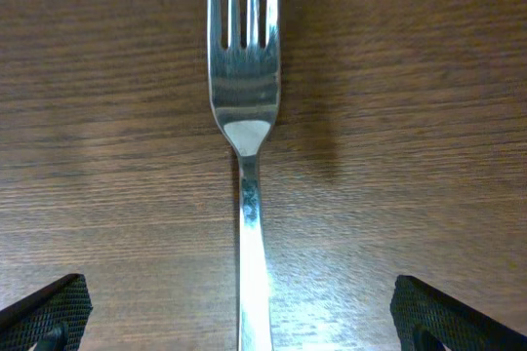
The Euclidean distance from the gripper fingertips to the silver metal fork is 7.3 centimeters.
Relative to the jaws, the side-to-side position of the long shiny metal handle is 0.7 centimeters to the right.
Looking down the gripper's axis, the fingertips are behind the long shiny metal handle by 2.5 centimeters.
In the gripper frame, the vertical correction needed to align with the long shiny metal handle is 5.1 centimeters down.
